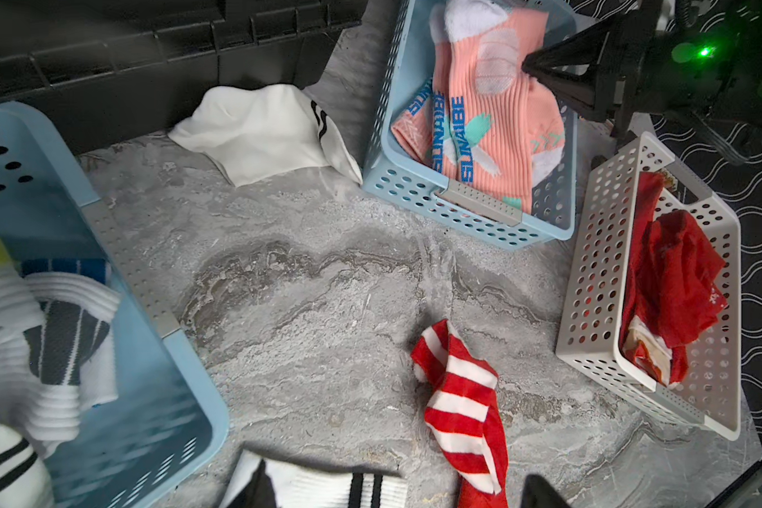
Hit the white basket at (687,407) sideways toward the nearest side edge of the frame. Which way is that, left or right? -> right
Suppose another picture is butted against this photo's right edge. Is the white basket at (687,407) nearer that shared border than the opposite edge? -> yes
